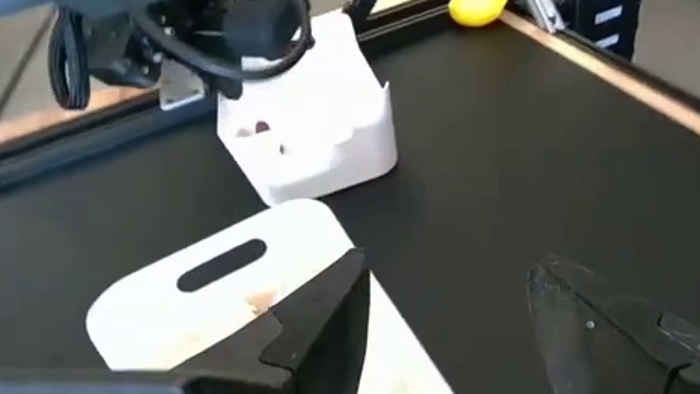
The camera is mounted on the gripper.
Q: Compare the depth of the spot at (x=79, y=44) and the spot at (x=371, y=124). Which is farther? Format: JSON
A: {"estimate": "spot at (x=371, y=124)"}
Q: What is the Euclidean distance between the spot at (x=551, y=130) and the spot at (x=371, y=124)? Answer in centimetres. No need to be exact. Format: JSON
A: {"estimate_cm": 17}
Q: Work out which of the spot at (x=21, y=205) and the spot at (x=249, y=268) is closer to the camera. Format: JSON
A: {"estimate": "spot at (x=249, y=268)"}
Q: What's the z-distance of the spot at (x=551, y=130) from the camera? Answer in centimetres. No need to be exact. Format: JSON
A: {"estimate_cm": 42}
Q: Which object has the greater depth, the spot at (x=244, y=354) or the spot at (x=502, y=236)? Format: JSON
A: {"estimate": "spot at (x=502, y=236)"}
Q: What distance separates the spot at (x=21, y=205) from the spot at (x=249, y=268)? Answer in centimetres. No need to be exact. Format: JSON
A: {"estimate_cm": 35}
